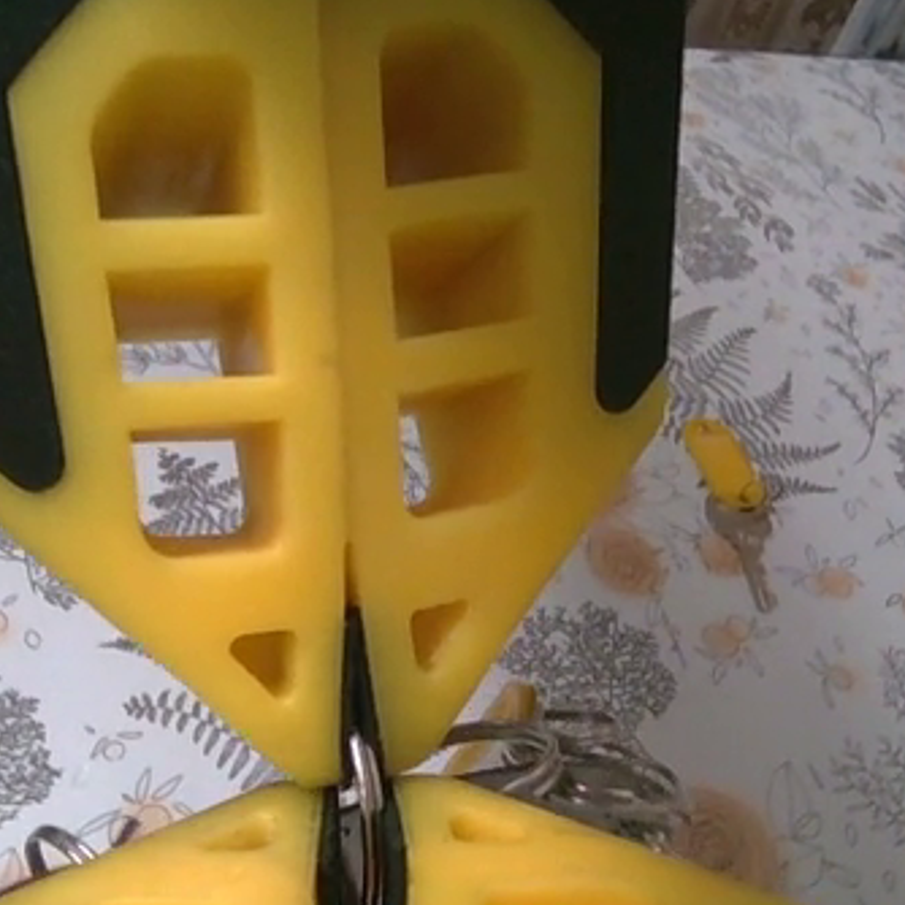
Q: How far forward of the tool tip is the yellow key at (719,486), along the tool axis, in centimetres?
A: 29.3 cm more.
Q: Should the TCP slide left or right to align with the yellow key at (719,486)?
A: Hmm, right.
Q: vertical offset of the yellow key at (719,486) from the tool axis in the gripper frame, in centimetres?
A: Shift 12.5 cm down.
